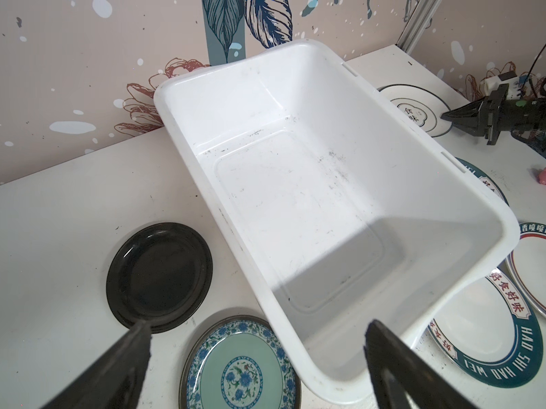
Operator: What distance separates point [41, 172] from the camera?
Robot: It's roughly 39 cm from the lens.
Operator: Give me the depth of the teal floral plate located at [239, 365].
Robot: The depth is 31 cm.
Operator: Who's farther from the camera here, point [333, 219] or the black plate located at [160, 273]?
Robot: Point [333, 219] is farther.
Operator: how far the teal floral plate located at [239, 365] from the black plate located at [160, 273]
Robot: Around 17 cm, point to point.
